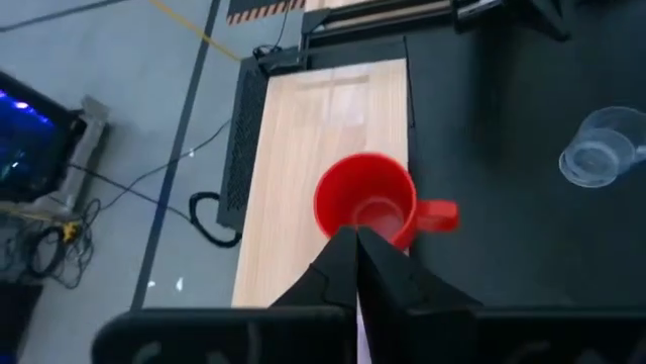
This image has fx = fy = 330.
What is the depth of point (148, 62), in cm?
224.5
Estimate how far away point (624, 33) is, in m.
0.49
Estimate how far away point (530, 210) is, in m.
0.44
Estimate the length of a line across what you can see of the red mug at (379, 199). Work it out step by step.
True size ≈ 11.9 cm
Opposite edges: (316, 189), (458, 212)
Size in pixels = √((458 - 316)² + (212 - 189)²) = 144 px
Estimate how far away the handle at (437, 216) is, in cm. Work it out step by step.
True size ≈ 2.6 cm
Opposite edges: (437, 200), (437, 231)
Size in pixels = 231 - 200 = 31 px
Depth = focal length × true size / size in pixels = 330 × 2.6 / 31 = 27.7 cm
